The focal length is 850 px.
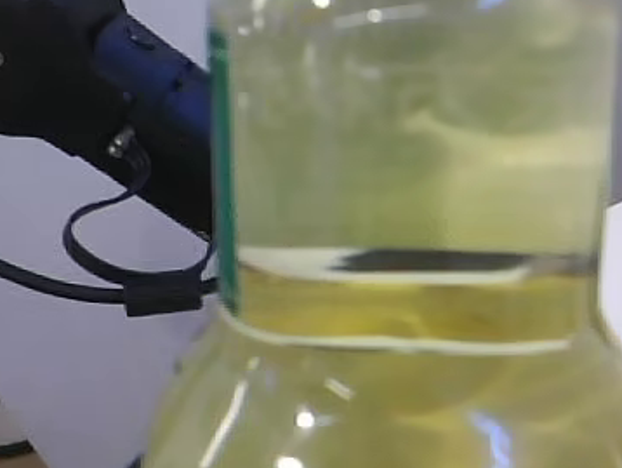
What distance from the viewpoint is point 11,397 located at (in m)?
1.288

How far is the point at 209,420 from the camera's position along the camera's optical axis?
3.33 inches

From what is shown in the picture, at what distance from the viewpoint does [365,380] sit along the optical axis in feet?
0.259

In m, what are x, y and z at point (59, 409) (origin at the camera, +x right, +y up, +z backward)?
(-0.365, -0.258, -1.303)

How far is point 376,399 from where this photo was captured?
78mm

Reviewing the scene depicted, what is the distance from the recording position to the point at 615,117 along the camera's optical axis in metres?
1.169

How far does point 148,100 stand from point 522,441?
0.335 meters

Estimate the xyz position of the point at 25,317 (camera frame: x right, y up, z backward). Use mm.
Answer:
(-392, -116, -1239)

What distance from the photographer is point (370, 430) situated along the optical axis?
0.077 meters

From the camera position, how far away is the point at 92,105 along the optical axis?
38.8cm

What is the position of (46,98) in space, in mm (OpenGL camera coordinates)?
(-113, 58, -389)

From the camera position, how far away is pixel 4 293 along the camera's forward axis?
4.007ft

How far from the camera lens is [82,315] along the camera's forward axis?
1245 millimetres
